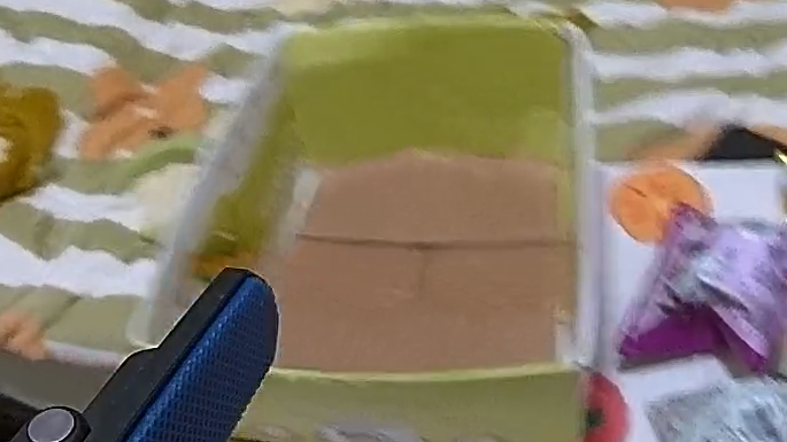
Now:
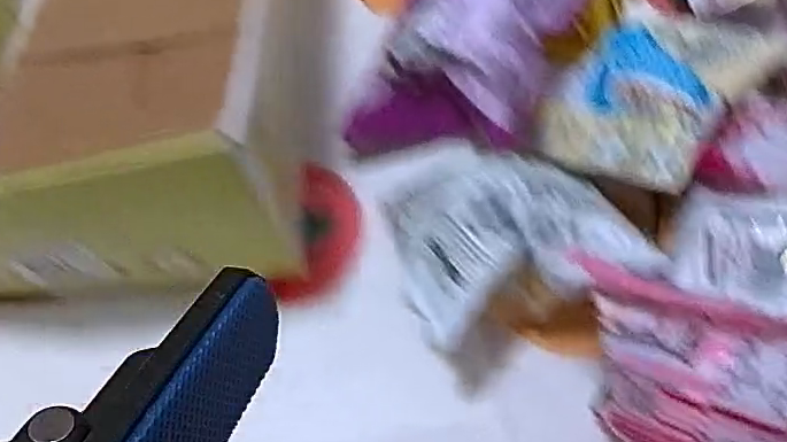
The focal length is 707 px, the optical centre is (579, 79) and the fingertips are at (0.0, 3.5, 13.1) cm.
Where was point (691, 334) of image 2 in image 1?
out of view
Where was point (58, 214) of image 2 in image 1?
[395, 401]
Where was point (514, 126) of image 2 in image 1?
[768, 353]
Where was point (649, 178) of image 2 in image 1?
out of view
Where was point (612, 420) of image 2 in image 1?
out of view
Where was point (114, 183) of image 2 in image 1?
[468, 387]
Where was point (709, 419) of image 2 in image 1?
out of view
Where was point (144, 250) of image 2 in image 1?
[459, 433]
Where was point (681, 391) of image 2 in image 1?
out of view
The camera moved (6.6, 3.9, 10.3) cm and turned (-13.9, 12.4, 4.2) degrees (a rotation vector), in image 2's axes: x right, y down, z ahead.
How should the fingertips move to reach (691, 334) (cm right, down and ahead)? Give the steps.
Same point in image 1: out of view, so can't triangulate
Estimated depth ≈ 26.2 cm
Right of the camera ≈ 4.4 cm
Down from the camera ≈ 10.0 cm
Offset = (right, down, depth) − fingertips = (4.4, 10.0, 26.2) − (0.0, 3.5, 13.1) = (4.4, 6.5, 13.1) cm
Is that point where the fingertips would close? no
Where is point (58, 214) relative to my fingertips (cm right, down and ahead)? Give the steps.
Same point in image 1: (395, 401)
Lens distortion: too large to triangulate
Estimated depth ≈ 23.9 cm
Right of the camera ≈ -22.4 cm
Down from the camera ≈ 5.8 cm
Offset = (right, down, depth) − fingertips = (-22.4, 5.8, 23.9) − (0.0, 3.5, 13.1) = (-22.4, 2.3, 10.8) cm
Is that point where the fingertips would close? no
